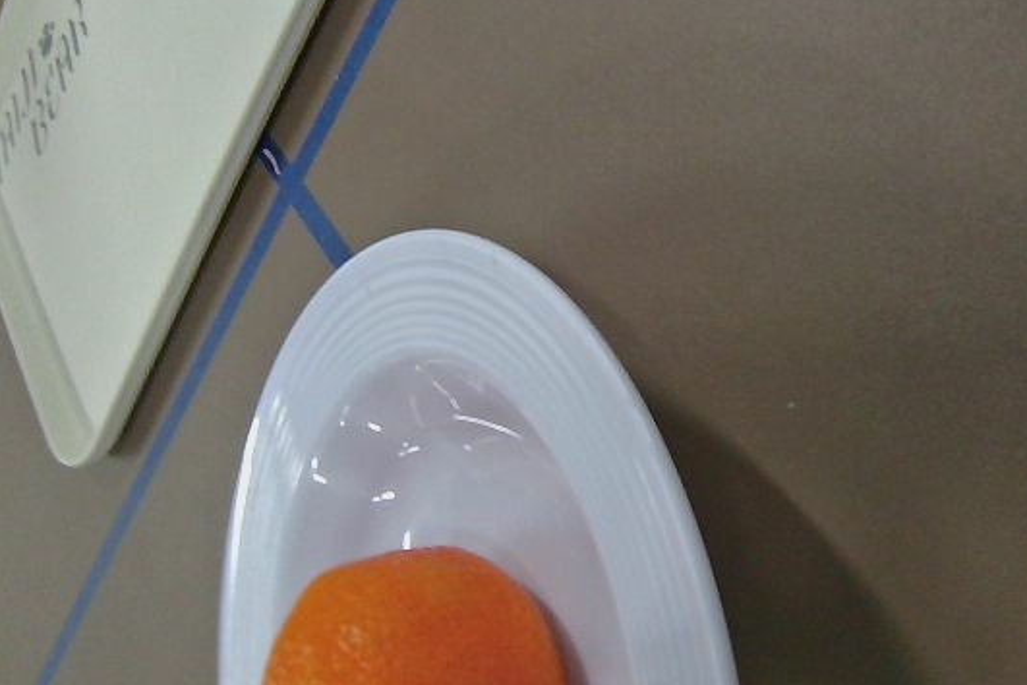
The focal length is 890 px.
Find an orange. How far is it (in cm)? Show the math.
Position in the image: (420, 639)
Edges: (277, 639), (552, 639)
Size in pixels = 552 - 277 = 275 px
Physical size: about 5.9 cm
Distance from the camera = focal length * physical size / size in pixels = 890 * 5.9 / 275 = 19.1 cm
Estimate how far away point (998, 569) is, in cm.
17.2
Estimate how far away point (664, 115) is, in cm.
22.9
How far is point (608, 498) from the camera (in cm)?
17.0
